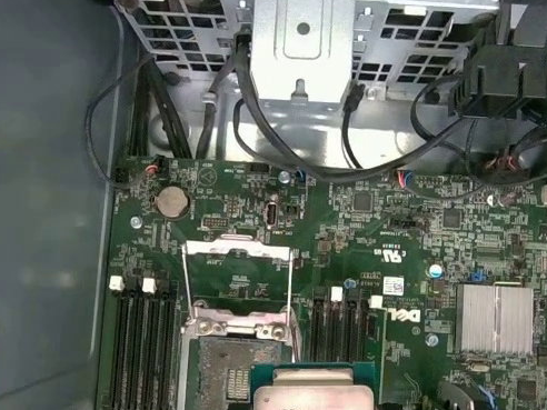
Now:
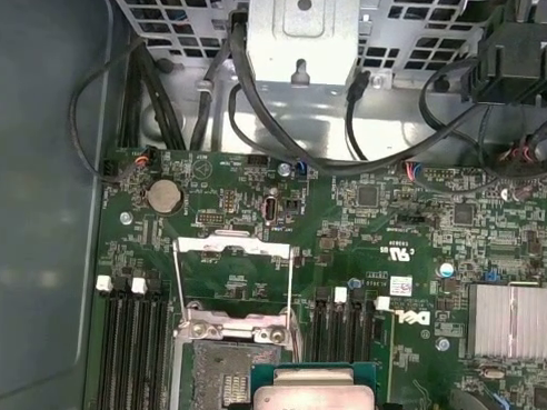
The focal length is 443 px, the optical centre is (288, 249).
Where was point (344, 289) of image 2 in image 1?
[340, 288]
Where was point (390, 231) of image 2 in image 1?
[383, 235]
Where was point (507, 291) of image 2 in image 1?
[492, 291]
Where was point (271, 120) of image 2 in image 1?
[271, 132]
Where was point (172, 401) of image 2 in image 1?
[180, 393]
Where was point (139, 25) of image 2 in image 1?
[149, 42]
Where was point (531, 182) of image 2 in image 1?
[515, 189]
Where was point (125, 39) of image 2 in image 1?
[135, 55]
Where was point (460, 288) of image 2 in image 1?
[449, 287]
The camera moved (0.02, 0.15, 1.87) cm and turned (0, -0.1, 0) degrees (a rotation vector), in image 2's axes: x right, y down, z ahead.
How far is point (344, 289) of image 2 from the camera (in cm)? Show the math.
Same point in image 1: (340, 288)
Lens distortion: small
Corrected for the turn = (340, 288) rotated by (0, 0.1, 0) degrees = (341, 288)
Parallax in x = 341 - 344 = -3 px, too small to triangulate
Depth by eye ≈ 24.8 cm
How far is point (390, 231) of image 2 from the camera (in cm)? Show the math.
Same point in image 1: (383, 235)
Lens distortion: small
Corrected for the turn = (383, 235) rotated by (0, 0.1, 0) degrees = (384, 235)
Parallax in x = 384 - 390 = -6 px, too small to triangulate
Depth by eye ≈ 26.6 cm
